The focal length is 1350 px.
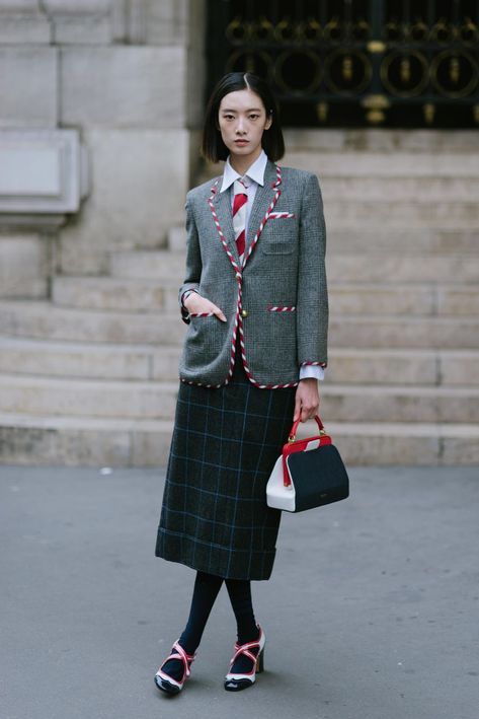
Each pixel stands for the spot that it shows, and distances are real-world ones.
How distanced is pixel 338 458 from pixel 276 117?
1130 mm

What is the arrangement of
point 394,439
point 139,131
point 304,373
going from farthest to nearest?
point 139,131 → point 394,439 → point 304,373

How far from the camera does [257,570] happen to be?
439 cm

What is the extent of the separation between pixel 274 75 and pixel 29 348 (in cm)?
338

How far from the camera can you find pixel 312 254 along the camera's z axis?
4270 mm

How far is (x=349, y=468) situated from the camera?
7461mm

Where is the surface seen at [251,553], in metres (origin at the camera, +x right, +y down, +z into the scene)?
(0.04, 0.63, 4.36)

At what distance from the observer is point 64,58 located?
9.32 m

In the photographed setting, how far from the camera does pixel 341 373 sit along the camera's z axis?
795 centimetres

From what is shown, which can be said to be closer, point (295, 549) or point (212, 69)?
point (295, 549)

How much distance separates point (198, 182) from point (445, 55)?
2.29 metres

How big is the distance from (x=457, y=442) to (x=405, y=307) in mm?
1270

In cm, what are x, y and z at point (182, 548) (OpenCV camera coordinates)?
(-19, 62, 443)

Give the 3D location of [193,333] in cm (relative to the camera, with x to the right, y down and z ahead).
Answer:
(-15, -8, 434)

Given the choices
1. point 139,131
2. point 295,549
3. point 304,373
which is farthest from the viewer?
point 139,131

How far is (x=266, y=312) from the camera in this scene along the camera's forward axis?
4.27m

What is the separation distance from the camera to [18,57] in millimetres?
9352

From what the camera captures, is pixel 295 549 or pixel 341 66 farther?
pixel 341 66

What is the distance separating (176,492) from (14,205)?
535 cm

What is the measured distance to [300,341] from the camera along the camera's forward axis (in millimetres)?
4262

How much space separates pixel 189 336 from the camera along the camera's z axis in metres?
4.36

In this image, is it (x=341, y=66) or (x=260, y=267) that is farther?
(x=341, y=66)

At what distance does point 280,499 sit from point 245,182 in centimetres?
102
